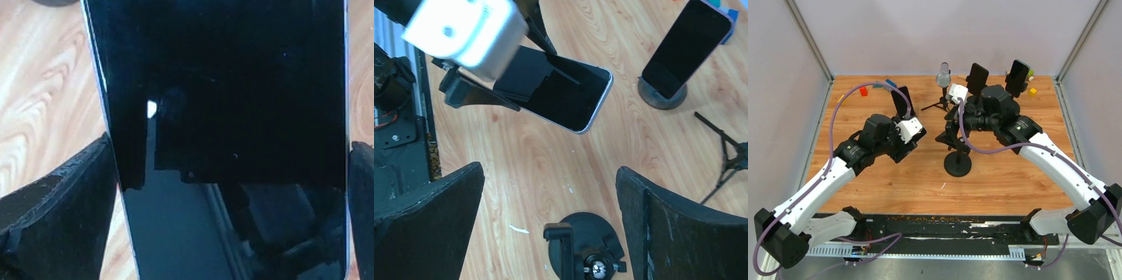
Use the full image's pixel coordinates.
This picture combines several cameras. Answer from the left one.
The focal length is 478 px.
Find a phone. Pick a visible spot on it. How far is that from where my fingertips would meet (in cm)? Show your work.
Where the fingertips would meet: pixel (233, 148), depth: about 14.9 cm
Phone: pixel (215, 44), depth: about 12.9 cm
Ahead = object depth - fingertip depth = 12.9 - 14.9 = -2.0 cm
Right of the fingertips: about -0.5 cm
Down from the fingertips: about -3.0 cm
Distance = sqrt(ahead^2 + right^2 + down^2) = sqrt((-2.0)^2 + (-0.5)^2 + (-3.0)^2) = 3.6 cm
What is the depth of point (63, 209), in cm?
9.6
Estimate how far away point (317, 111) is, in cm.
13.4
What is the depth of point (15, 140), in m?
0.40
